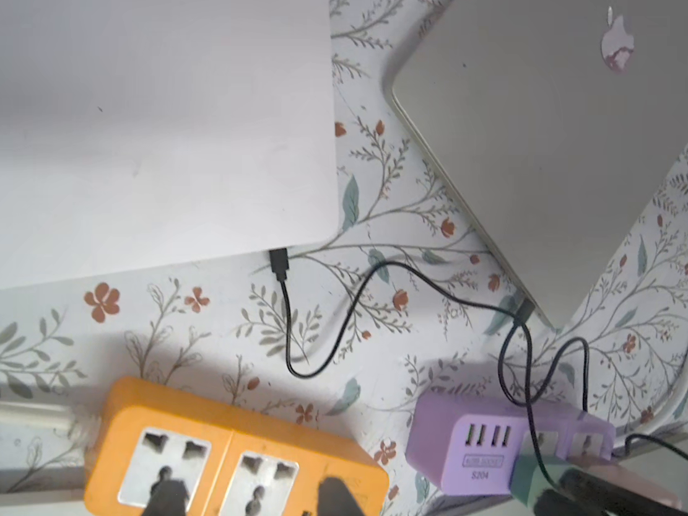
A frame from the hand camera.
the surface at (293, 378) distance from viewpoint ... 22.7 cm.
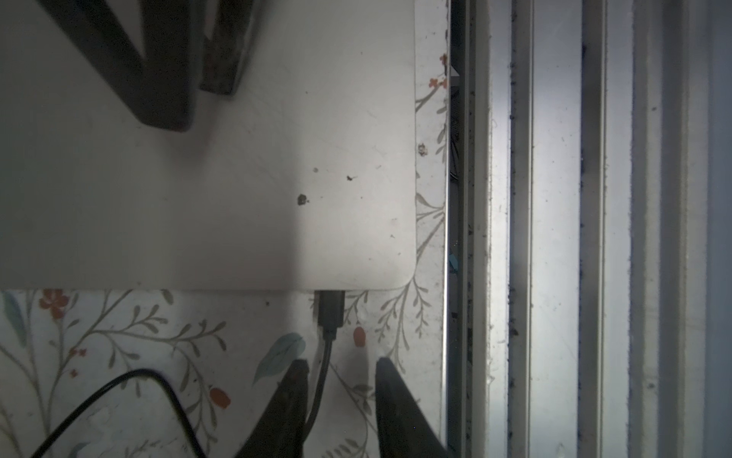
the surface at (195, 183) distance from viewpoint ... 10.7 cm.
